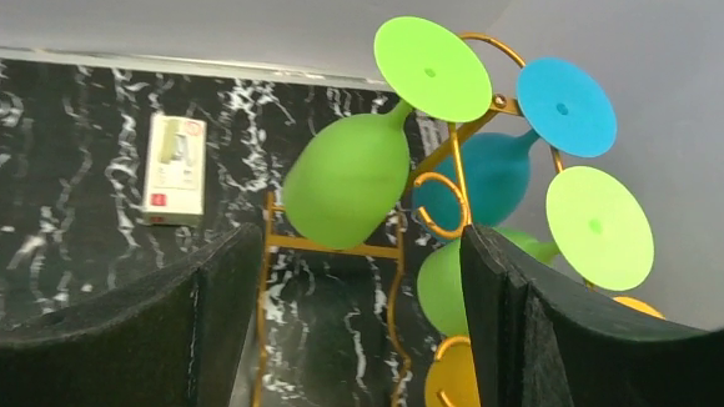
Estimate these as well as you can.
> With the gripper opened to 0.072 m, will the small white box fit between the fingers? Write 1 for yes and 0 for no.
1
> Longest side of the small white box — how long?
That's around 0.115 m.
